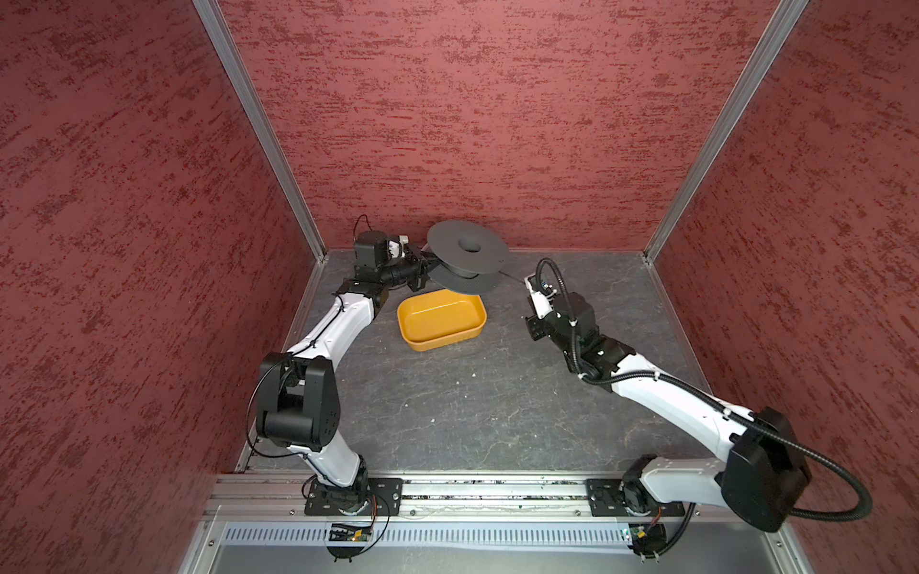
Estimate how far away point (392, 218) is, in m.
1.171
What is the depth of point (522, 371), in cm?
95.8
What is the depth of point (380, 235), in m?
0.702
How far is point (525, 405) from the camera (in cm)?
89.5
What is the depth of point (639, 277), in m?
1.193
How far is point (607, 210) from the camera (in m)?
1.131
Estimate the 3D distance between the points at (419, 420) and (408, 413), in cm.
3.3
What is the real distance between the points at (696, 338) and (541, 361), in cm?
48.1
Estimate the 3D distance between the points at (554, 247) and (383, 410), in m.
0.783
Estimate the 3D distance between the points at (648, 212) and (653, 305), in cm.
30.9
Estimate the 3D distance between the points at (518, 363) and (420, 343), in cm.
27.8
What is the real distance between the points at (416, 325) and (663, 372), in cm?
68.0
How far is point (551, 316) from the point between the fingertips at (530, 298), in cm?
12.2
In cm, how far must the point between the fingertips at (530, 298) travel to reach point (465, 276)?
16.0
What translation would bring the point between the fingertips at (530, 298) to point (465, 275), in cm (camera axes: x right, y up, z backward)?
-15.2, 5.4, -0.2
